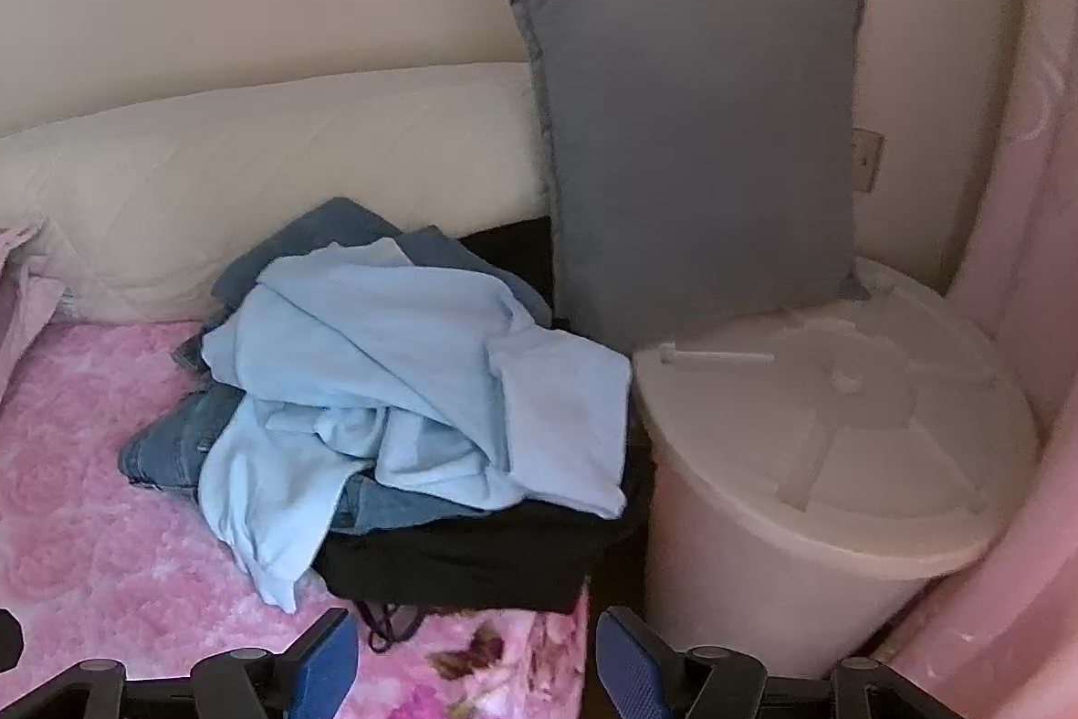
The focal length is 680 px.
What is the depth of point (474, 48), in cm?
73.4
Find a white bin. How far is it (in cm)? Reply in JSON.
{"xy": [844, 454], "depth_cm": 59.6}
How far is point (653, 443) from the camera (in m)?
0.656
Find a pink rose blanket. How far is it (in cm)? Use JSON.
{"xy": [104, 569], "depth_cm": 61.6}
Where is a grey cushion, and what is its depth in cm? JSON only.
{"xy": [692, 103], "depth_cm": 55.9}
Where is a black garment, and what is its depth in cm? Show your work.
Pixel: (535, 553)
Endpoints: (352, 600), (646, 515)
Span in pixels = sqrt((646 - 352)**2 + (600 - 515)**2) = 306 px
Real span ~ 26.6 cm
Depth = focal length * real span / span in pixels = 680 * 26.6 / 306 = 59.1 cm
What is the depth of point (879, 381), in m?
0.646
